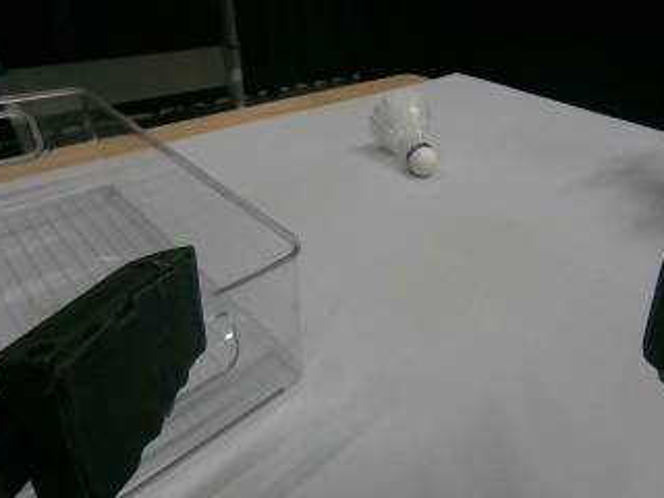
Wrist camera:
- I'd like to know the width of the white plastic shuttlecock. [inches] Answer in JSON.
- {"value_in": 2.0}
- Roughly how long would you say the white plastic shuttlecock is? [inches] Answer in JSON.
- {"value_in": 2.7}
